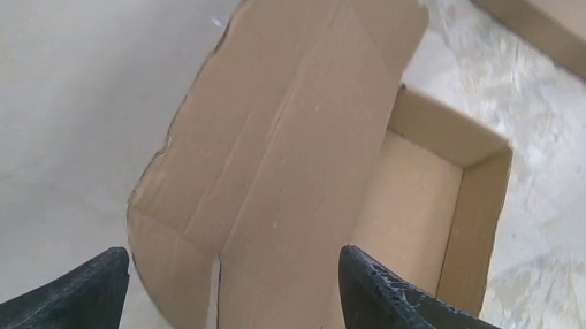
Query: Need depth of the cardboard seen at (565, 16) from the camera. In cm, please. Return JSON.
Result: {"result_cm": 41.6}
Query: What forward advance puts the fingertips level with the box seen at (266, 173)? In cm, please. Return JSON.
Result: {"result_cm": 6.4}
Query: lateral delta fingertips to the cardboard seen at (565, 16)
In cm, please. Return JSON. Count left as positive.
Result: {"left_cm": -30.0}
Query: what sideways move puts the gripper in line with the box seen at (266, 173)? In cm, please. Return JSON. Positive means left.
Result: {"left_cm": -1.3}
